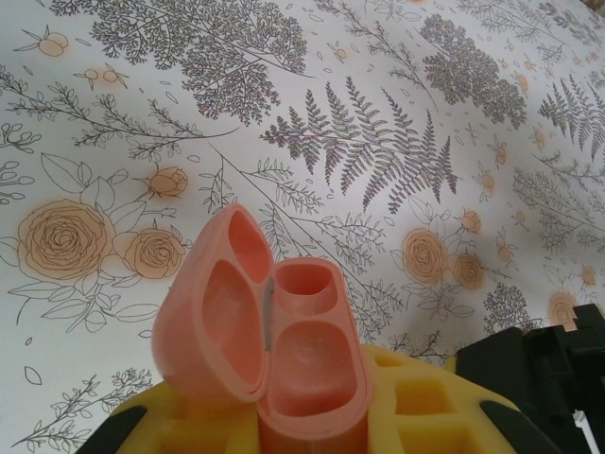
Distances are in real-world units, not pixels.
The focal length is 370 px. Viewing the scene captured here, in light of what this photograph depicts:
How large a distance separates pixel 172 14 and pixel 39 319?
0.617 ft

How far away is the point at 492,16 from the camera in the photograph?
1.193 ft

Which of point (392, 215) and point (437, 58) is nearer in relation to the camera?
point (392, 215)

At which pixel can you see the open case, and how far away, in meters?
(307, 363), 0.073 meters

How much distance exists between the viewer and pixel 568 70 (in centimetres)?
39.6

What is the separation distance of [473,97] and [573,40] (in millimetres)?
210

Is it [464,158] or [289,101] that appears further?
[464,158]

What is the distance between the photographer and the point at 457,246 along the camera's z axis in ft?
0.897

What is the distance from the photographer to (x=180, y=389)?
0.060m

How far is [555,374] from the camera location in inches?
6.54

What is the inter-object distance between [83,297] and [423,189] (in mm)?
226

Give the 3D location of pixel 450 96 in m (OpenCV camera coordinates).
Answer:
(0.123, -0.111, 0.310)

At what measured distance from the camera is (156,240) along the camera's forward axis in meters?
0.193

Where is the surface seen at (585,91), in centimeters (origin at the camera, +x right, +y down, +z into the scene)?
(30.7, -15.0, 40.0)

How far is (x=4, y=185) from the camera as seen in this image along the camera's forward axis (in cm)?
17.2

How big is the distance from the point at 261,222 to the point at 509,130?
254mm

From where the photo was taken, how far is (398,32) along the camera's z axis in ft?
0.995

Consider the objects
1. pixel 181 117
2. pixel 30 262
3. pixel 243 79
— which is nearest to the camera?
pixel 30 262
